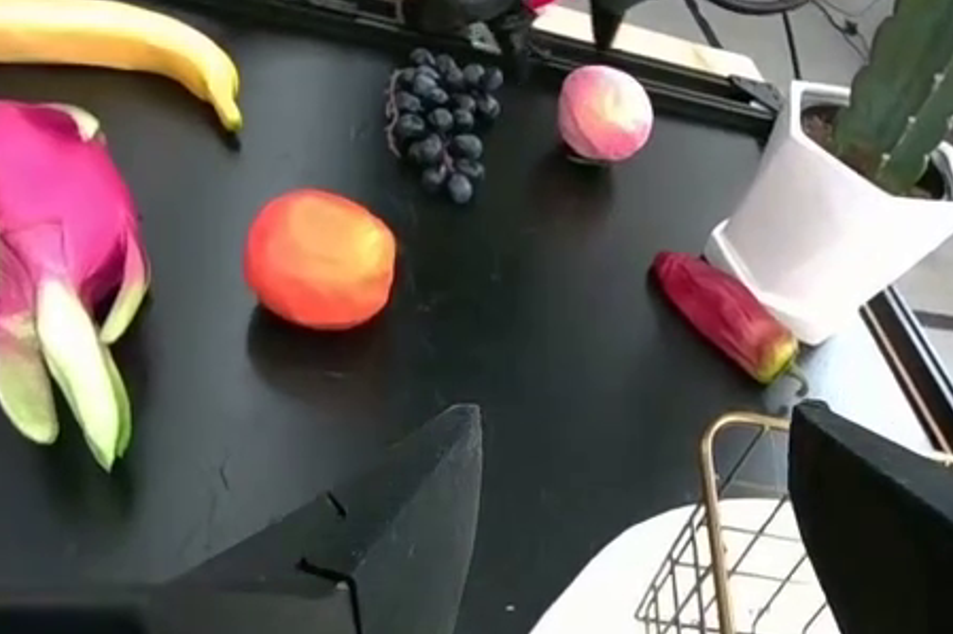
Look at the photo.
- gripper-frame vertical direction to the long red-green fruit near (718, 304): down
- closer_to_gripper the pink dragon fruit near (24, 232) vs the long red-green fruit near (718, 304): pink dragon fruit
